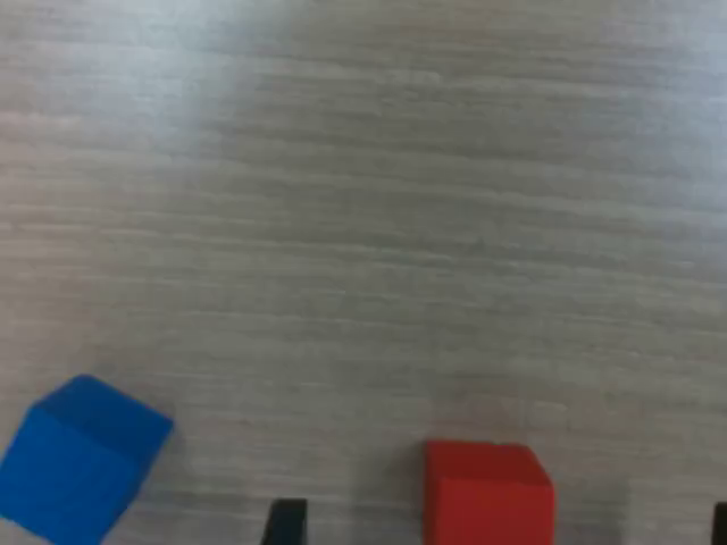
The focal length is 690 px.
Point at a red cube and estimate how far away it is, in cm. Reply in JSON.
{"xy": [491, 493], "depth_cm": 14.5}
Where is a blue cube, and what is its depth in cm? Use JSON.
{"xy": [82, 453], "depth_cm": 14.3}
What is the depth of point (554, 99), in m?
0.16
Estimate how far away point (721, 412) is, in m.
0.17
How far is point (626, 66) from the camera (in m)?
0.16
